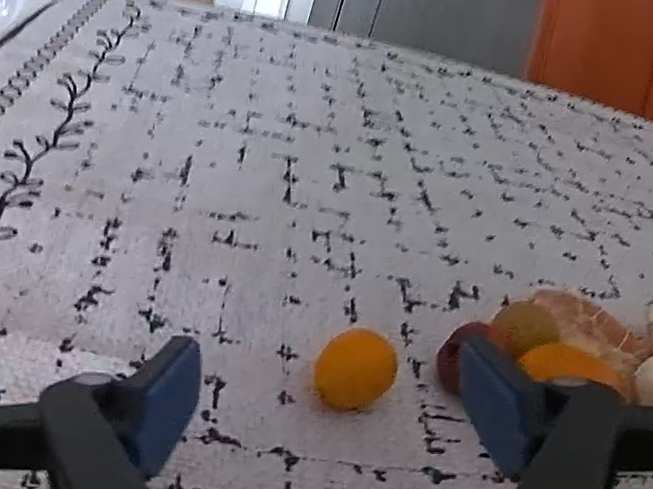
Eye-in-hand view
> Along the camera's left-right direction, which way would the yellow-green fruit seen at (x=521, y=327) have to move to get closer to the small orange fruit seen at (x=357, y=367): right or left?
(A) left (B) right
A
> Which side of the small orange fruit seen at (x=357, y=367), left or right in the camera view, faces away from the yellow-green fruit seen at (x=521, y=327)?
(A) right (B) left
B
